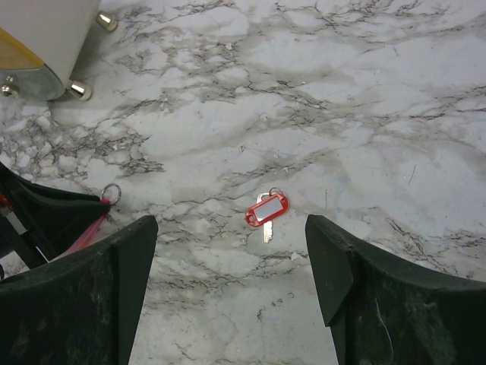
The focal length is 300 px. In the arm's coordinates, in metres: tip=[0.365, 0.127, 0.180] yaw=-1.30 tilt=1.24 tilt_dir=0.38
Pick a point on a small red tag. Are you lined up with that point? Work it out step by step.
Small red tag: at (266, 211)
Going straight down, the gripper lands at: (288, 255)
Offset right in the image ~ -0.019 m
Offset up in the image ~ 0.046 m
Image right, in the arm's axes = (cos(yaw), sin(yaw)) = (cos(-1.30), sin(-1.30)) = (0.267, -0.964)
Image up, in the arm's axes = (-sin(yaw), cos(yaw)) = (0.964, 0.267)
Move = offset right * image right + offset up * image up = -0.019 * (0.267, -0.964) + 0.046 * (0.964, 0.267) = (0.039, 0.031) m
Target = tip + move = (0.365, 0.127) + (0.039, 0.031) = (0.404, 0.158) m
Length of the move = sqrt(0.039**2 + 0.031**2) = 0.050 m
Lined up (within 0.02 m)? 0.050 >= 0.02, so no
